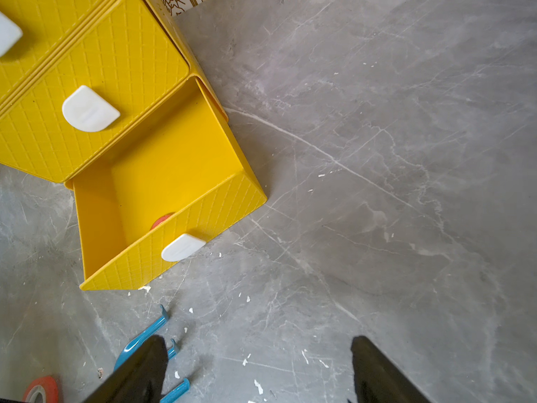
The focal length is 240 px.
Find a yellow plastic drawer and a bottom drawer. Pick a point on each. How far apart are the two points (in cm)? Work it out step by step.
Yellow plastic drawer: pixel (123, 59), depth ≈ 19.7 cm
Bottom drawer: pixel (174, 169), depth ≈ 30.5 cm
Offset across the image ≈ 6.7 cm
Depth offset = 30.5 - 19.7 = 10.8 cm
Distance = √(offset across the image² + depth offset²) = √(6.7² + 10.8²) = 12.7 cm
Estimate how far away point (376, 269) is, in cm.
19.3
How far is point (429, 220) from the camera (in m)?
0.190
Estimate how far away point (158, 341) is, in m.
0.089
